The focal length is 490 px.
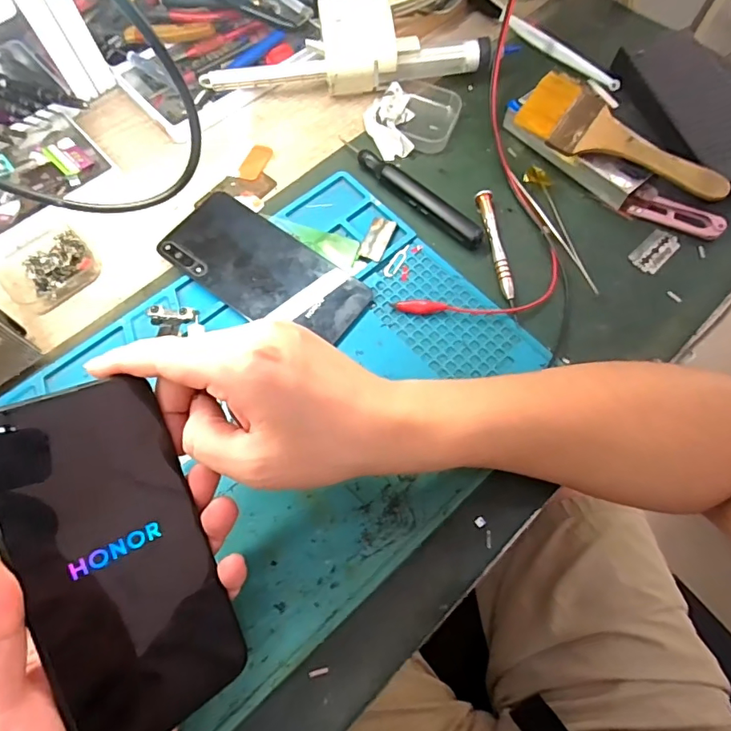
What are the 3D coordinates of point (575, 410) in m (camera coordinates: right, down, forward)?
(0.110, 0.024, 0.257)

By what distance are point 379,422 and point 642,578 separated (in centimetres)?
42.7

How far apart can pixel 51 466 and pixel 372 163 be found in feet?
1.29

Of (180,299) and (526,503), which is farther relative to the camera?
(180,299)

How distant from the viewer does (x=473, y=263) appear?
375 millimetres

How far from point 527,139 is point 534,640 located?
1.599ft

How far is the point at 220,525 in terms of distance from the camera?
244 mm

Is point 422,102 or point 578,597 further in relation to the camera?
point 578,597

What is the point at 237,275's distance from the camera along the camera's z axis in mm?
361

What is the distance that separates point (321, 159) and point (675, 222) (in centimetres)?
28.9

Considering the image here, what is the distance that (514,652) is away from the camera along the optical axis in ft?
1.72

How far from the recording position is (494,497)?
0.30 m

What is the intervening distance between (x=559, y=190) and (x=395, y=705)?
0.49 meters

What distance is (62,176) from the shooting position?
40.1cm

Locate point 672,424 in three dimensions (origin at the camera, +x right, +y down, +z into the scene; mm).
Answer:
(163, 31, 259)

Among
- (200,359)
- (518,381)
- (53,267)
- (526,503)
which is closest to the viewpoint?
(200,359)

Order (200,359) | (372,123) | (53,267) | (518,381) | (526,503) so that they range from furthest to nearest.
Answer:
(372,123), (53,267), (526,503), (518,381), (200,359)

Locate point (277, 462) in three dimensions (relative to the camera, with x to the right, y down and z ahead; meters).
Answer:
(-0.039, 0.043, 0.219)

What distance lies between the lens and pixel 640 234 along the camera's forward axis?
14.96 inches

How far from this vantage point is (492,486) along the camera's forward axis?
307mm

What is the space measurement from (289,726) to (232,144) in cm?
41.9

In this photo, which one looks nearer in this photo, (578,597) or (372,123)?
(372,123)

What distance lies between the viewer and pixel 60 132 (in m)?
0.43
